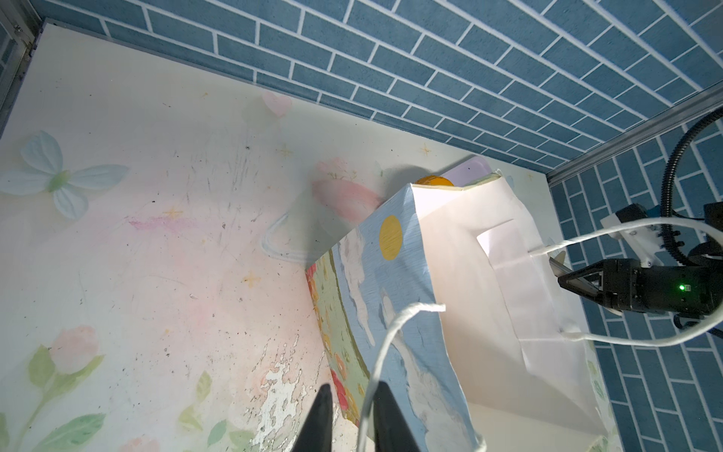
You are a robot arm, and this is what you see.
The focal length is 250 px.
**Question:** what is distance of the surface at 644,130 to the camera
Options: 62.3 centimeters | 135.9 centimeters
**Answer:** 62.3 centimeters

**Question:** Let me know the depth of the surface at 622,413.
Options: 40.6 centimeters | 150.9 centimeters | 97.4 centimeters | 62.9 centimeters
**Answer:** 62.9 centimeters

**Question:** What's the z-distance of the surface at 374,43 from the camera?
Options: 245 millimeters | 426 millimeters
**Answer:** 426 millimeters

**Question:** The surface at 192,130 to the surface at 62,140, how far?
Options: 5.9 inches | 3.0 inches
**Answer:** 5.9 inches

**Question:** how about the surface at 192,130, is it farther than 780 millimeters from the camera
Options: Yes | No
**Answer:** No

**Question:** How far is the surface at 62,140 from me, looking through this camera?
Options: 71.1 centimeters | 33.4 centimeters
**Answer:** 33.4 centimeters

